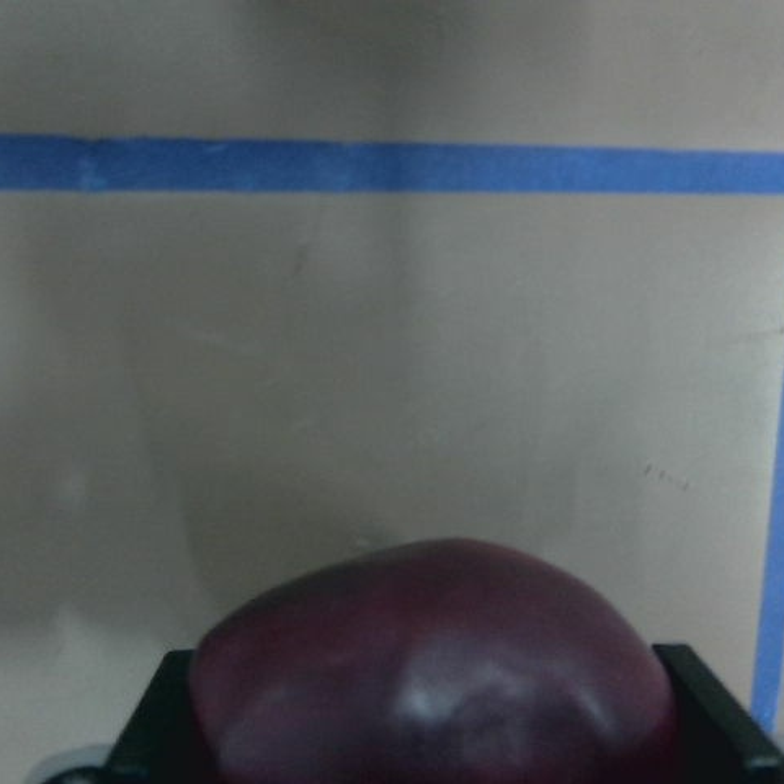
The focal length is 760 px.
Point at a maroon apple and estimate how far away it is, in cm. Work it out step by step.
Location: (451, 660)
Edges: (195, 661), (657, 661)
Apparent span = 657 − 195 = 462 px
Actual span ≈ 8.7 cm
Depth = focal length × actual span / apparent span = 760 × 8.7 / 462 = 14.3 cm
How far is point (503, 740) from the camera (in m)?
0.13
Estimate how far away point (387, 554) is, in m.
0.16
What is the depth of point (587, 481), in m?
0.18
